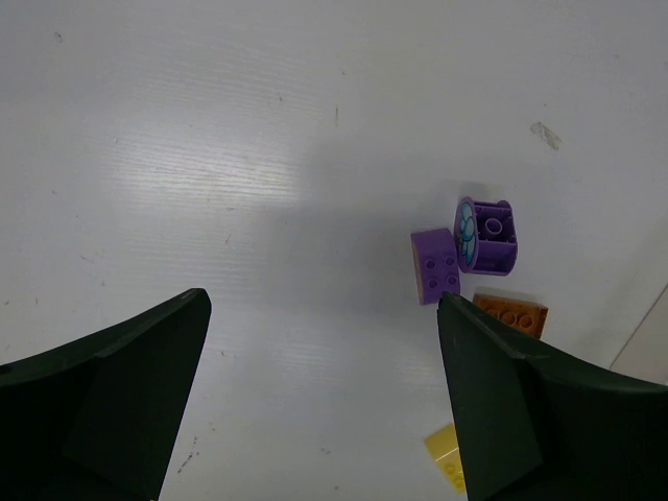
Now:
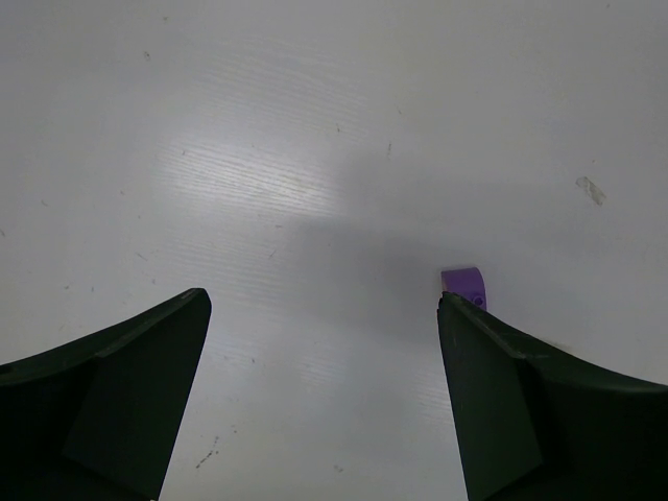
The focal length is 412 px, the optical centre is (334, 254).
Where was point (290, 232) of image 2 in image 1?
[244, 213]
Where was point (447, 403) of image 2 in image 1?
[427, 369]
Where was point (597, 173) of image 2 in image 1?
[551, 118]
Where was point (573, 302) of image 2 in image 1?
[540, 251]
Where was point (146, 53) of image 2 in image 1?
[57, 33]
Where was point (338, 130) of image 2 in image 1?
[281, 100]
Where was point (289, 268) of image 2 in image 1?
[248, 252]
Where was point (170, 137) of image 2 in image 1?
[99, 125]
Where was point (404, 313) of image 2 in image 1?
[373, 284]
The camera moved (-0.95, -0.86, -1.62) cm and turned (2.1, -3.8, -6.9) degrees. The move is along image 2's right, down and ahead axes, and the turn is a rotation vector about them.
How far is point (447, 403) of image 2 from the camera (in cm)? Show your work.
In image 1: (427, 369)
Lens distortion: small
Corrected for the turn = (427, 369) rotated by (-2.1, 3.8, 6.9) degrees = (441, 400)
Shift in x = 441 - 447 = -6 px, too small to triangulate
Depth by eye ≈ 37.3 cm
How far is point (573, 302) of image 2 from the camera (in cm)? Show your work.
In image 1: (540, 251)
Lens distortion: small
Corrected for the turn = (540, 251) rotated by (-2.1, 3.8, 6.9) degrees = (574, 294)
Shift in y = 294 - 302 = -8 px, too small to triangulate
Depth by eye ≈ 35.7 cm
